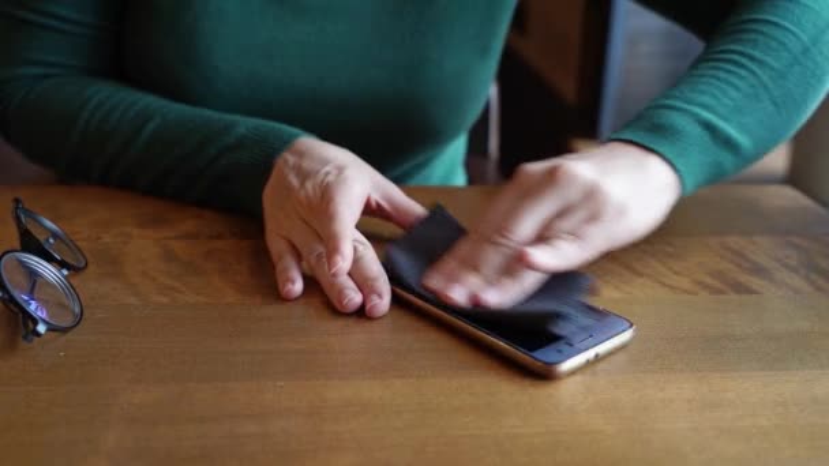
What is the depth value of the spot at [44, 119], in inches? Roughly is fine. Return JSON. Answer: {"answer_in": 38}
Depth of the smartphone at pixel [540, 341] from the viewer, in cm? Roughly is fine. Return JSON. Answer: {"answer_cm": 72}
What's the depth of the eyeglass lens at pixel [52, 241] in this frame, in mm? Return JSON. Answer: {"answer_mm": 806}
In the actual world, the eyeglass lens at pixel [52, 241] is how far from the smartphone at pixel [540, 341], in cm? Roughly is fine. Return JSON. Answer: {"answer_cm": 31}
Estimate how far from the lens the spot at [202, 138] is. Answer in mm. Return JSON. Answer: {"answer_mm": 923}
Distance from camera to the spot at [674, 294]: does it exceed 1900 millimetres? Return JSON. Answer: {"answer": false}
